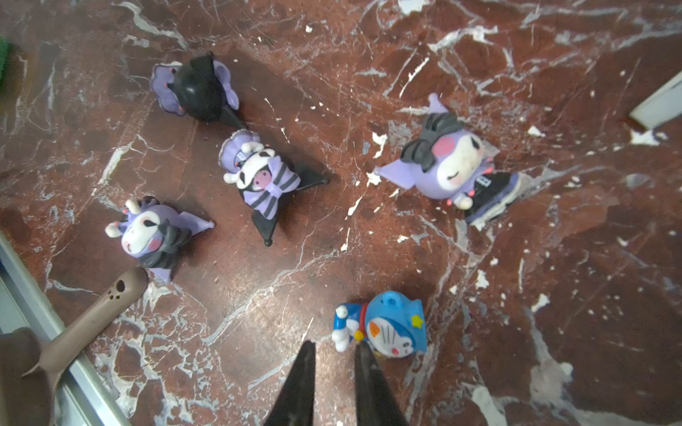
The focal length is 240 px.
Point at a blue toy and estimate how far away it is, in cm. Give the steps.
Pixel: (391, 328)
Edges: (332, 324), (425, 324)
Span in pixels = 425 - 332 = 93 px
Real span ≈ 4.7 cm
Depth = focal length * real span / span in pixels = 240 * 4.7 / 93 = 12.1 cm
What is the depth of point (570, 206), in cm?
12.9
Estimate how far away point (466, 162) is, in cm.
11.5
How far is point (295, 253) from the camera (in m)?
0.158
